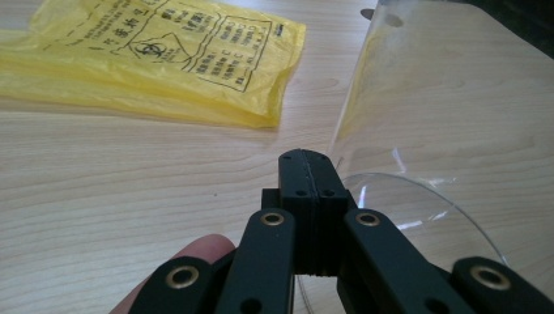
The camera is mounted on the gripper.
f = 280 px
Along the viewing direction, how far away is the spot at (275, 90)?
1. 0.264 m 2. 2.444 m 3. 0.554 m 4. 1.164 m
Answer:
1
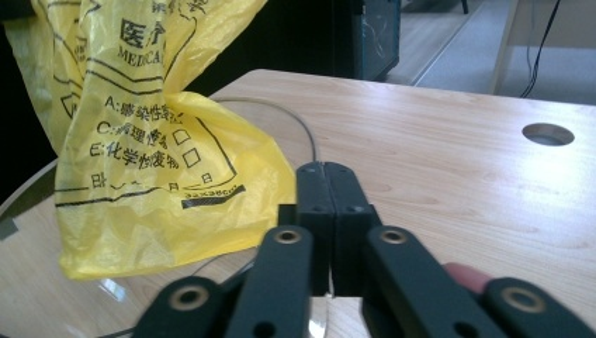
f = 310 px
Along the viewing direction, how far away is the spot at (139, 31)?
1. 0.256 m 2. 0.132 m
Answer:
2
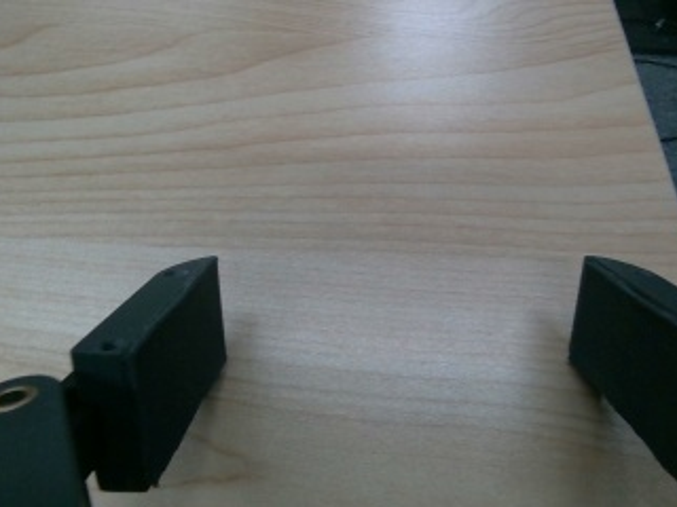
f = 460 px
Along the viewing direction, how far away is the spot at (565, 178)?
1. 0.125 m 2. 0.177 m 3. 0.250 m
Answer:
1
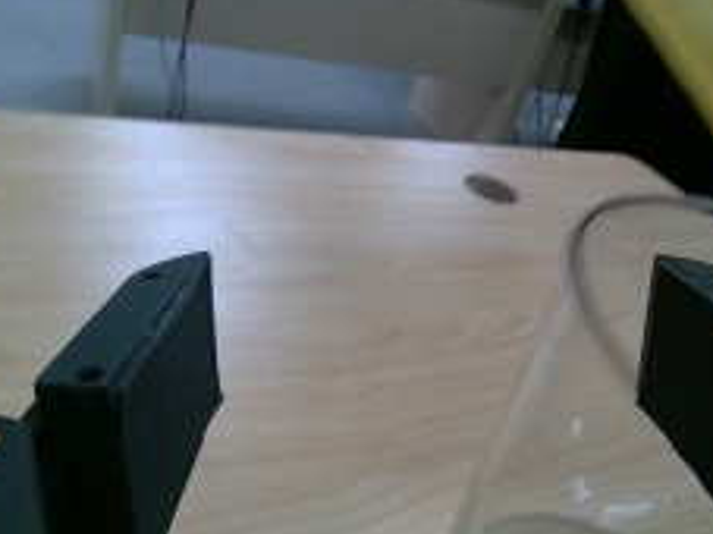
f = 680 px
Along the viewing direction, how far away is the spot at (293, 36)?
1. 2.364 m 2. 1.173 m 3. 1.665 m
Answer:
3
